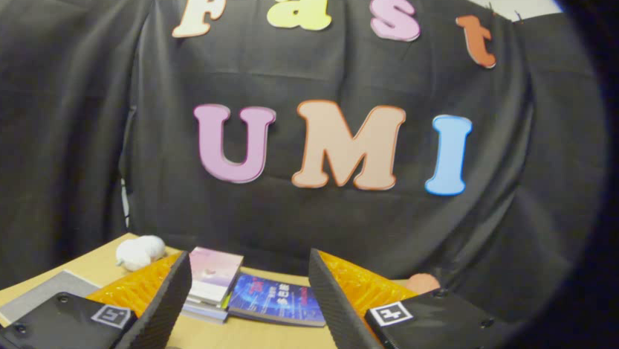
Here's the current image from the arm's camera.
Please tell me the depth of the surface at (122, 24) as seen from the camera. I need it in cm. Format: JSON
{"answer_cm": 59}
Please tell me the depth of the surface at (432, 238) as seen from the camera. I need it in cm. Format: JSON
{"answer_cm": 83}
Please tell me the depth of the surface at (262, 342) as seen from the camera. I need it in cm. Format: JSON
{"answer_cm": 43}
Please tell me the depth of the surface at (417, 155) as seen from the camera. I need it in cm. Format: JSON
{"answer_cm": 78}
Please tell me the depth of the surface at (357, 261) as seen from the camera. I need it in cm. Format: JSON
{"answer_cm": 87}
